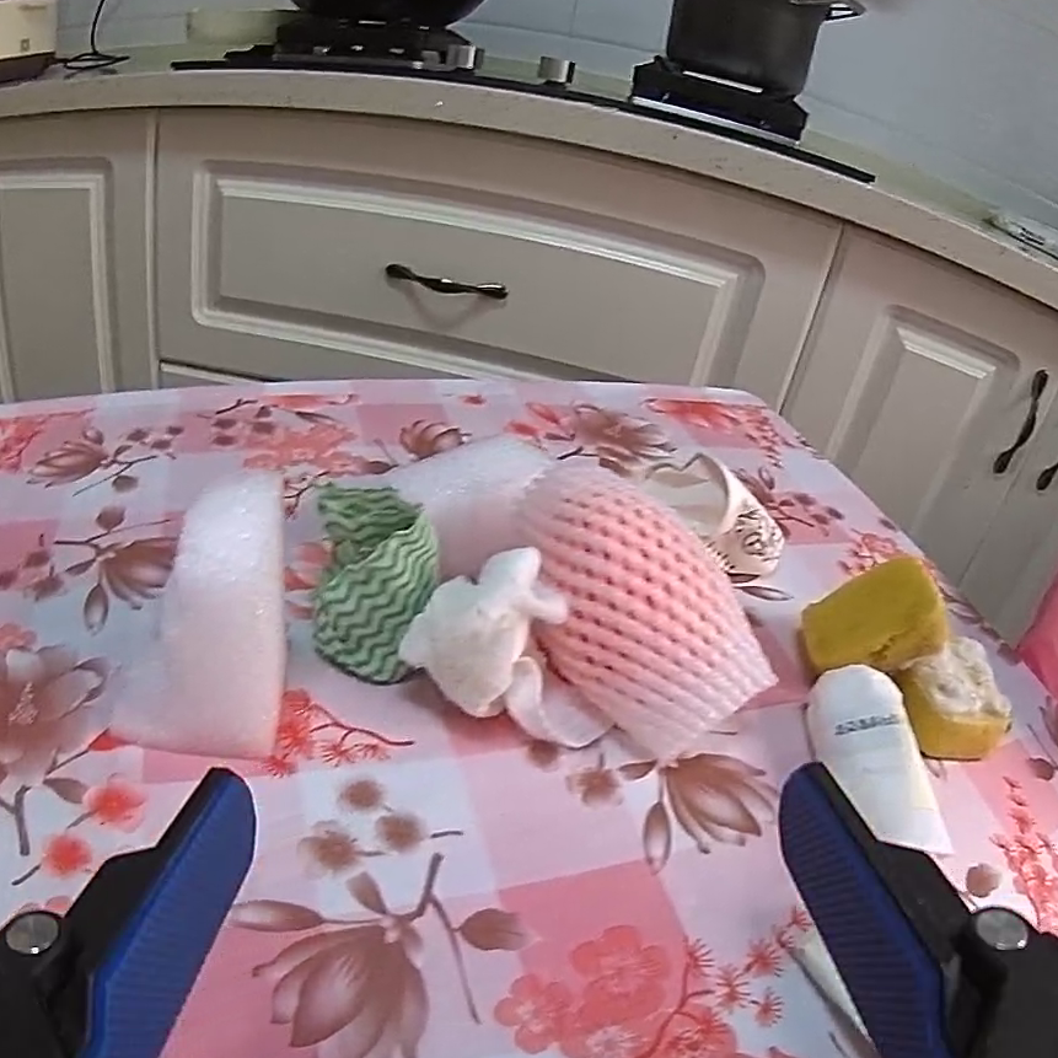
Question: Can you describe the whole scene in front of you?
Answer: A table with a pink and white floral cloth holds a mix of items, including white foam pieces, a green zigzag cloth, a crumpled white tissue, a pink foam net, a white tube and yellow sponge-like pieces. Behind it are pale kitchen cabinets with dark handles, and dark cookware sits on a stove on the counter. Your two blue-padded gripper fingers reach in from the bottom corners.

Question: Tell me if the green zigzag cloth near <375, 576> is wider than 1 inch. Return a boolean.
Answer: True

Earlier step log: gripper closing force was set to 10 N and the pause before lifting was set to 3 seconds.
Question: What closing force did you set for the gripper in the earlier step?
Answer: 10 N

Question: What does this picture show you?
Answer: It shows an assortment of packaging scraps and other discarded-looking items on a floral-covered table in a kitchen, with your gripper fingers in the foreground.

